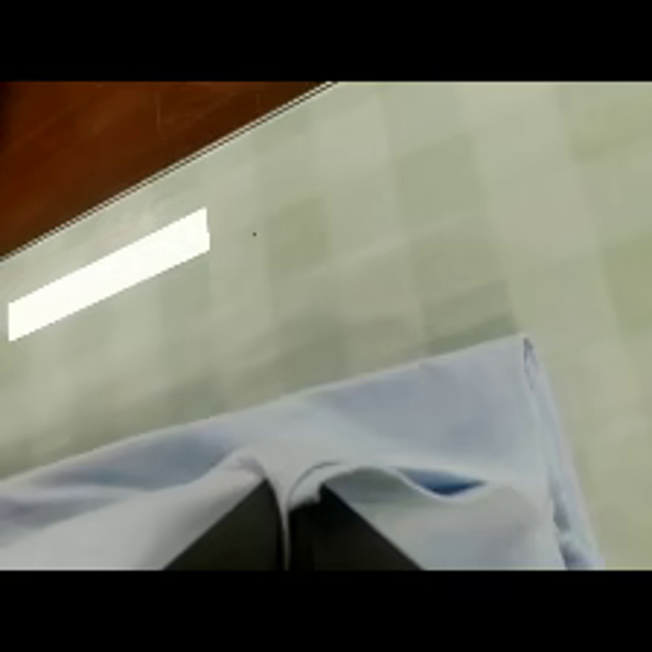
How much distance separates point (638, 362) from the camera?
0.259m

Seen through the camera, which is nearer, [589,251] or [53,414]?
[589,251]

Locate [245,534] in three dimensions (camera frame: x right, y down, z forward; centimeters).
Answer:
(-0.8, 3.8, 14.7)

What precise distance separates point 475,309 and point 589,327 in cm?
4.7

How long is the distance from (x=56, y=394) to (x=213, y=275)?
0.136 meters

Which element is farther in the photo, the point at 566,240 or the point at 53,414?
the point at 53,414

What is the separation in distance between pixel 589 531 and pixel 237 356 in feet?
0.618

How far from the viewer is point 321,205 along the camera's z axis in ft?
1.146

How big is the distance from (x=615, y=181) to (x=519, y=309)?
0.063 meters

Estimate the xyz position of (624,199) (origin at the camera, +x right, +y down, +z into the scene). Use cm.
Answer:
(13.9, -6.6, 27.2)

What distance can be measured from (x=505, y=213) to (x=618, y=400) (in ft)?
0.309

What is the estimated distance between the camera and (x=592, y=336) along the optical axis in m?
0.269

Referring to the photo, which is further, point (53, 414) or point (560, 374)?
point (53, 414)

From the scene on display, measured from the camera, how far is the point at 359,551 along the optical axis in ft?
0.455

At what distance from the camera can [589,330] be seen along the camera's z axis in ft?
0.886

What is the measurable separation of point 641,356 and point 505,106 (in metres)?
0.129

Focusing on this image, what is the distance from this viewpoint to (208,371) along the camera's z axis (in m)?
0.368

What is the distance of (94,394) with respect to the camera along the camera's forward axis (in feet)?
1.347

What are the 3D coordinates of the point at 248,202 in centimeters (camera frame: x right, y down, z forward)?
(-1.9, -9.1, 37.6)

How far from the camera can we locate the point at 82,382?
0.417m

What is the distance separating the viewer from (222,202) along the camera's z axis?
386 mm
